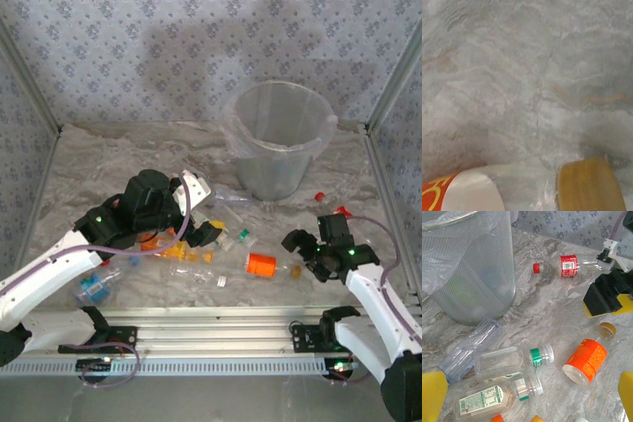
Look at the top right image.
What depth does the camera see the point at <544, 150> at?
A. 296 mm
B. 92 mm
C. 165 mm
C. 165 mm
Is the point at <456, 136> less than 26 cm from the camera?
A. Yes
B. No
A. Yes
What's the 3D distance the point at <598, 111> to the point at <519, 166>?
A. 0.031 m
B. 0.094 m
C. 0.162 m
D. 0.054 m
D. 0.054 m
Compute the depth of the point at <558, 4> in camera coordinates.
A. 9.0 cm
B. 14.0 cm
B. 14.0 cm
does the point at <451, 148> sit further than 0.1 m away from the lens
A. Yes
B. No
A. Yes
